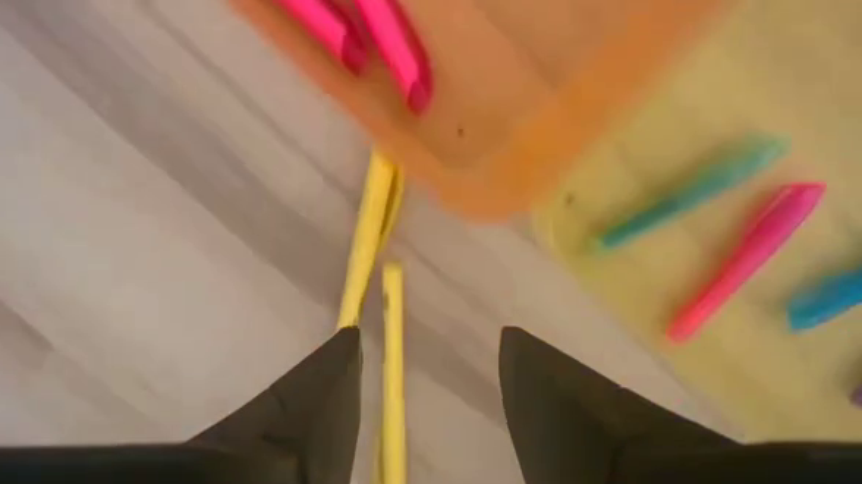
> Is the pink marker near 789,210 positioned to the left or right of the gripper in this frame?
right
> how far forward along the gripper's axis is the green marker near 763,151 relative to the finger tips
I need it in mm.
117
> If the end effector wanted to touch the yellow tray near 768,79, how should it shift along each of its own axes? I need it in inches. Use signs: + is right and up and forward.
(6.0, 2.4, 4.7)
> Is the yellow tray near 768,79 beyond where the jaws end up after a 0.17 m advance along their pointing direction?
no
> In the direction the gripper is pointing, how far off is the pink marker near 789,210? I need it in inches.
4.1
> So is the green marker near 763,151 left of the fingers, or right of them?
right
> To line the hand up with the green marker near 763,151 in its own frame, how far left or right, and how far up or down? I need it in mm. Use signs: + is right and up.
(156, 30)
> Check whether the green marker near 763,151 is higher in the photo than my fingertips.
yes
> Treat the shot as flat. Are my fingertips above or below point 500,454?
above
